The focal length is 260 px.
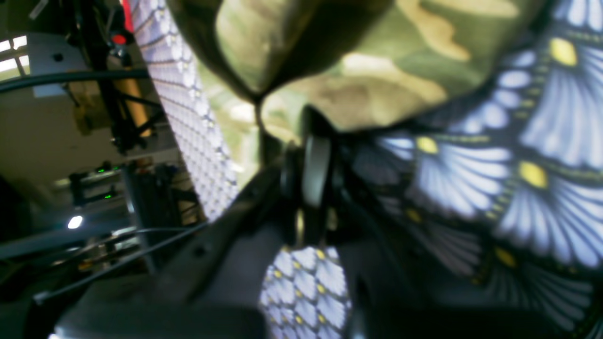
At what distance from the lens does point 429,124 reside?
79mm

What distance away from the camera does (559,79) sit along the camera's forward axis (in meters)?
0.053

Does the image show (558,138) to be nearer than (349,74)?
Yes

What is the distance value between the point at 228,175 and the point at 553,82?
0.825ft

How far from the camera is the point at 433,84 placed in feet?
0.224

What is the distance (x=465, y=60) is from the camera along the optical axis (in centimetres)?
6.1

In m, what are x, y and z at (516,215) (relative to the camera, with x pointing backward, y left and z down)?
(-0.066, -0.055, 0.011)

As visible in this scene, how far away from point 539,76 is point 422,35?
2.7cm

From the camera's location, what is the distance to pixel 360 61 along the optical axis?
81mm

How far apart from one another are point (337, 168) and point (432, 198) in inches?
1.30

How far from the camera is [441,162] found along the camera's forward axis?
79mm

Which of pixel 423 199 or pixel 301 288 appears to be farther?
pixel 301 288

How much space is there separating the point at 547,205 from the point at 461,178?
2.0 cm

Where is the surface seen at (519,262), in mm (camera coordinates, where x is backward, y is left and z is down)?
(-68, -57, 24)

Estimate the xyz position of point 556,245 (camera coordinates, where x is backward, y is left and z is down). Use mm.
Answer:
(-60, -60, 17)

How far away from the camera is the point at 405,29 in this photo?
6.8cm

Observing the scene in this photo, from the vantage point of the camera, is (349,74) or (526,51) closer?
(526,51)

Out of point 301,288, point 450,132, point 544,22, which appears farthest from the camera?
point 301,288

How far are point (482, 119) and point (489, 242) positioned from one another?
0.115 feet

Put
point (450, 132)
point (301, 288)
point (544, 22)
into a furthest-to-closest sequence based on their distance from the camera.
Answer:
point (301, 288), point (450, 132), point (544, 22)

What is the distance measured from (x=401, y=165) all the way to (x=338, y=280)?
0.288ft

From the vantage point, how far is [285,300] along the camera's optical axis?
0.222 m

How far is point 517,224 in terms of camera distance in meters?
0.066
